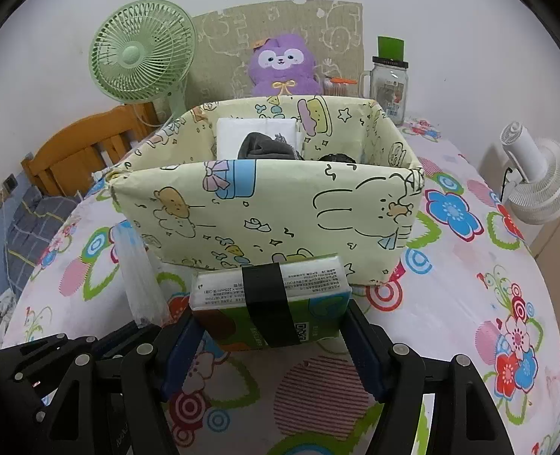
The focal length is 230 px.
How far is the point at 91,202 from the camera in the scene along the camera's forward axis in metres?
0.31

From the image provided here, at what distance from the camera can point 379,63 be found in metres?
0.33

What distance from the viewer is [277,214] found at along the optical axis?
11.8cm

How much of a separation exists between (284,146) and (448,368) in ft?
0.56

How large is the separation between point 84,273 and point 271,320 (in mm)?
244

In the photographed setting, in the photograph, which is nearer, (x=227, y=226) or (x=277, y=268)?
(x=277, y=268)

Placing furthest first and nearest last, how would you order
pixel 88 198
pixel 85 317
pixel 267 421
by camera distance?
pixel 88 198, pixel 85 317, pixel 267 421

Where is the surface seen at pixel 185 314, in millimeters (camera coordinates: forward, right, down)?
(94, -43, 39)

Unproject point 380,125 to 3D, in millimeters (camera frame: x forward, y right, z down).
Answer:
(158, 80, -82)

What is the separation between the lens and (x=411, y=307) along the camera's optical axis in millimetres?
146

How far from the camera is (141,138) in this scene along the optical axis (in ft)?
1.83

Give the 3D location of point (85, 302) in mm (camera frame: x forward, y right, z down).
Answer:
(168, -203, 74)

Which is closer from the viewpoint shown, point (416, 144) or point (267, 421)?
point (267, 421)

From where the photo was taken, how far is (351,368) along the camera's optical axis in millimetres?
122

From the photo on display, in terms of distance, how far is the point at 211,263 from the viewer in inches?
6.70

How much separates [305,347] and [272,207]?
93 millimetres

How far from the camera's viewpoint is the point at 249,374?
125 mm

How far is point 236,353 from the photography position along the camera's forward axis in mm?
136

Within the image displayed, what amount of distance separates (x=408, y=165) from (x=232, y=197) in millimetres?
94

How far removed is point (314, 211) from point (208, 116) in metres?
0.19

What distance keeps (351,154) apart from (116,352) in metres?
0.27

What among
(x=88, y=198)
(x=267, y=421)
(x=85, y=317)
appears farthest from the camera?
(x=88, y=198)
